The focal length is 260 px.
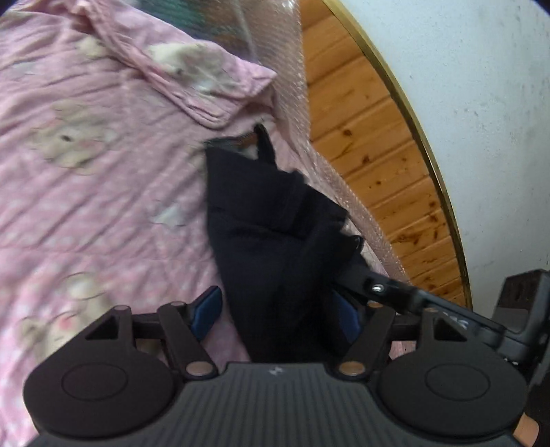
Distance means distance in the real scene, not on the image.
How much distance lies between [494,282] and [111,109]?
3.149 ft

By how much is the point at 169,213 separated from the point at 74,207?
0.068 m

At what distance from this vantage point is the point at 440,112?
377 millimetres

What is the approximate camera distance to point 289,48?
0.318 meters

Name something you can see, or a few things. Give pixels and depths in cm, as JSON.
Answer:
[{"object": "pink bedspread", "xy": [86, 193], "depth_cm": 11.1}, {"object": "black garment", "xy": [272, 237], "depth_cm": 17.3}, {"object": "white wall", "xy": [481, 103], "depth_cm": 34.1}]

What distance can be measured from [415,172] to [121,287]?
508mm

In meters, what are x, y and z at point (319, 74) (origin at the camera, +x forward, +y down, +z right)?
(0.377, -0.264, 0.064)

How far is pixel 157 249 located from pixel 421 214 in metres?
0.529

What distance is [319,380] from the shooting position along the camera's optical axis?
0.053m

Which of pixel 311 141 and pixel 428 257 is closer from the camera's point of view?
pixel 311 141

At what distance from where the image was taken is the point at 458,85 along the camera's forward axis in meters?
0.334

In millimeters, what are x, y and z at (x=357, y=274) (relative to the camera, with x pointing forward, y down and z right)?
(154, 29, 48)

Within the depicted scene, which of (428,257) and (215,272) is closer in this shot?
(215,272)

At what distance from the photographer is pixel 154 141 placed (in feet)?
0.572

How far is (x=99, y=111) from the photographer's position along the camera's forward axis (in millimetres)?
134

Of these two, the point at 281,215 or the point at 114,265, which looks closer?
the point at 114,265

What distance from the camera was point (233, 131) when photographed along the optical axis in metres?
0.285

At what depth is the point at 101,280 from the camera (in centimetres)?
10.2
